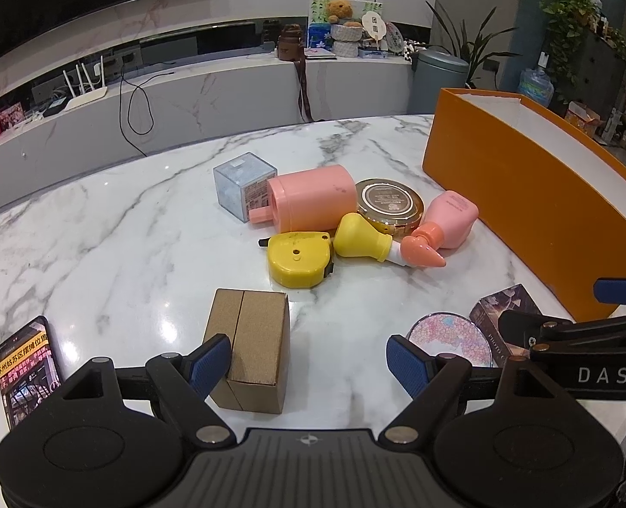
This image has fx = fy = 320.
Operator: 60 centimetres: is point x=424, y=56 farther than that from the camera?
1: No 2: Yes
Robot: 2: Yes
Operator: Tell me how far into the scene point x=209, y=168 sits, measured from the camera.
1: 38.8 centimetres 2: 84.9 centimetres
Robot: 1: 38.8 centimetres
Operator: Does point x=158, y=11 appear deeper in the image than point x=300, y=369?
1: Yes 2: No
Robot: 1: Yes
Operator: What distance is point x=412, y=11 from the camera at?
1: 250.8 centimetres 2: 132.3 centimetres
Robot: 2: 132.3 centimetres
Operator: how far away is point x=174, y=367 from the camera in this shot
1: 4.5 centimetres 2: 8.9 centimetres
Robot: 2: 8.9 centimetres
